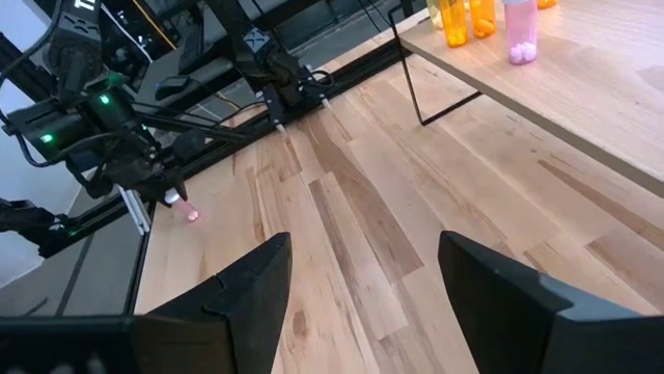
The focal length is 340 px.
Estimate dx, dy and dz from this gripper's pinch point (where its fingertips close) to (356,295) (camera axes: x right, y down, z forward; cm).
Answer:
(0.8, 10.1, 26.2)

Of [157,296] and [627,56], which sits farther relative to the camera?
[157,296]

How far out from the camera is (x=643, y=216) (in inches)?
12.23

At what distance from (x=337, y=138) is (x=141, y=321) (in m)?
0.57

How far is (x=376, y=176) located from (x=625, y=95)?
30.4cm

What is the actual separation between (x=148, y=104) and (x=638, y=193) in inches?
43.07

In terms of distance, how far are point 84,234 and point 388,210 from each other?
68.7cm

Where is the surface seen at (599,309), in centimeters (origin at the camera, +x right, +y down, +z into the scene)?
(4.7, 2.2, 6.0)

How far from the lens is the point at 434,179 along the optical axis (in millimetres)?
443

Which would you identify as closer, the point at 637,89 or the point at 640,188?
the point at 637,89

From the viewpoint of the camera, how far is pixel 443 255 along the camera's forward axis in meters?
0.10

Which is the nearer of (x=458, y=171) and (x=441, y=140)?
(x=458, y=171)

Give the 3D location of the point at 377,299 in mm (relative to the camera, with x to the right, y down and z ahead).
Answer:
(40, 120, 359)

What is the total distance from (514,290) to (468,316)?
0.89 inches

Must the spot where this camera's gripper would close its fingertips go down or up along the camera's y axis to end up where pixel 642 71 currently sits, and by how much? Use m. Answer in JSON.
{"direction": "up", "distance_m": 0.100}

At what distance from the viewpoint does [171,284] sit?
1.654 feet

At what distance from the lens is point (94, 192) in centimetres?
47.8

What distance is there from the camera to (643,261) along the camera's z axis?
28.6 centimetres

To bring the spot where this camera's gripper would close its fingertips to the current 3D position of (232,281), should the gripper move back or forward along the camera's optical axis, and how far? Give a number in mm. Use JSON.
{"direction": "back", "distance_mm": 39}

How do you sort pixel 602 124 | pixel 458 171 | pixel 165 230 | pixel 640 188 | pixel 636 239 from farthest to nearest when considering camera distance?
1. pixel 165 230
2. pixel 458 171
3. pixel 640 188
4. pixel 636 239
5. pixel 602 124

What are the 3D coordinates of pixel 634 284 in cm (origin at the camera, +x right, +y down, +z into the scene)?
(24.5, 8.1, 27.7)

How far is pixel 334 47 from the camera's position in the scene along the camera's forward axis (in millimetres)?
3167

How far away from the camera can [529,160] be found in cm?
40.4

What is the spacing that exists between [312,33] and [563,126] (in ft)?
11.08

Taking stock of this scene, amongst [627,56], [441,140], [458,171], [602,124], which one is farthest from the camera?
[441,140]

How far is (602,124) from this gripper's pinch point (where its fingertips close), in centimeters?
20.2

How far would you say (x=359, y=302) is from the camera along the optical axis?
0.36 m
